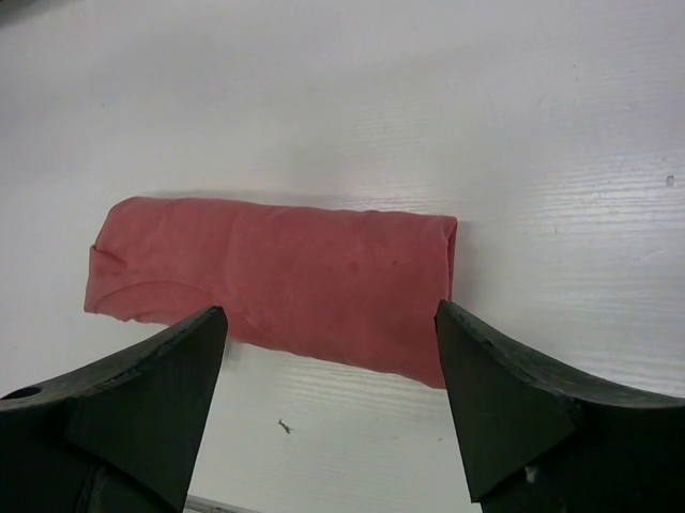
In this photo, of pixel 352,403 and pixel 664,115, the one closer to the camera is pixel 664,115.
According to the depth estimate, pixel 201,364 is 5 inches from the camera.
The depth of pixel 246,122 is 13 inches.
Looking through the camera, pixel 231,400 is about 13 inches away.
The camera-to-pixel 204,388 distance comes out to 5 inches.
